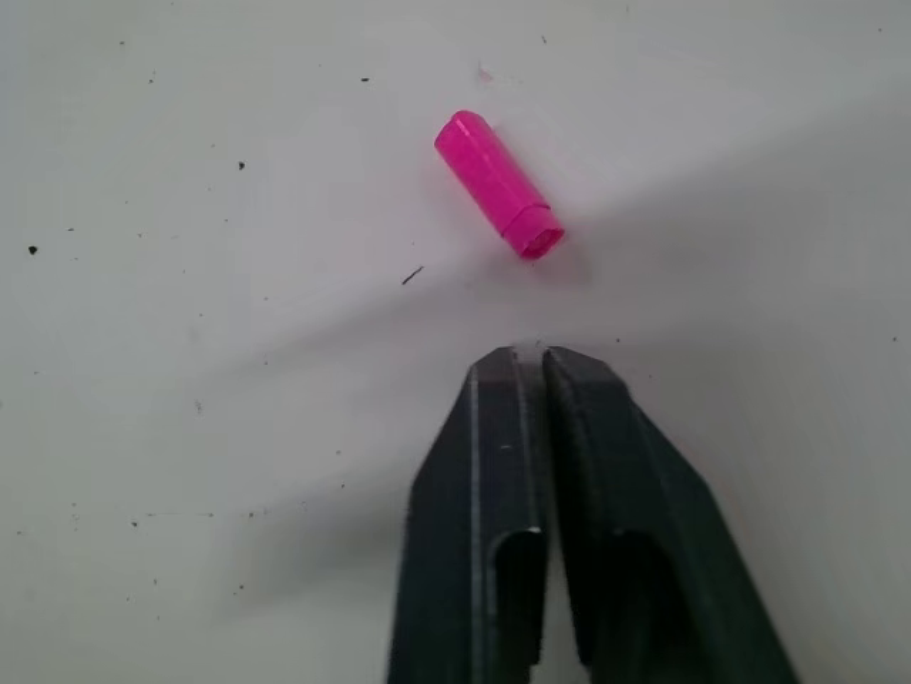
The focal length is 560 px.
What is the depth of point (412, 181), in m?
0.117
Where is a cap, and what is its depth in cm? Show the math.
Location: (498, 187)
Opposite edges: (449, 119), (548, 252)
Size in pixels = sqrt((548 - 449)**2 + (252 - 119)**2) = 166 px
Actual size ~ 3.2 cm
Depth = focal length * actual size / size in pixels = 560 * 3.2 / 166 = 10.8 cm
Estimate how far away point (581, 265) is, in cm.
10.8
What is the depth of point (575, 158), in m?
0.112
